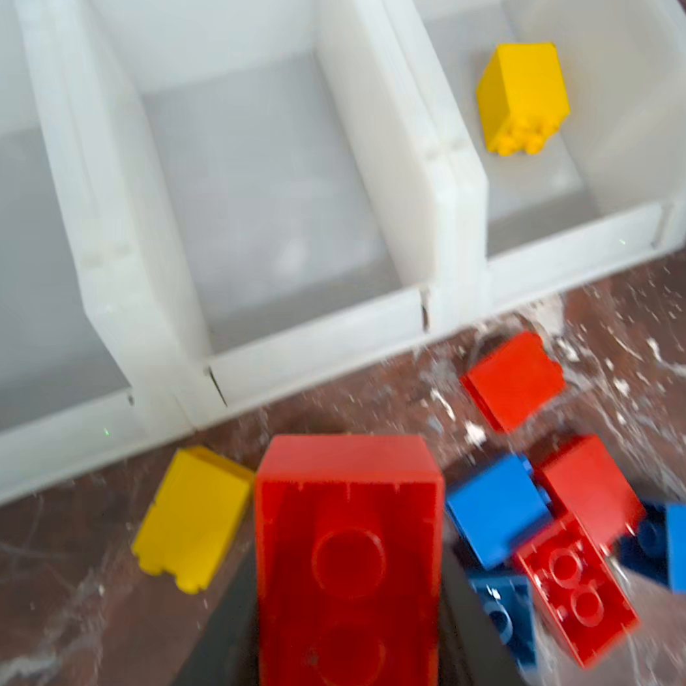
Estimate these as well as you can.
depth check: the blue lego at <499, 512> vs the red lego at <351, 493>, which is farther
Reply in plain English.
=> The farther one is the blue lego.
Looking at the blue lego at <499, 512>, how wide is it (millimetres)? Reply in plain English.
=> Approximately 39 mm.
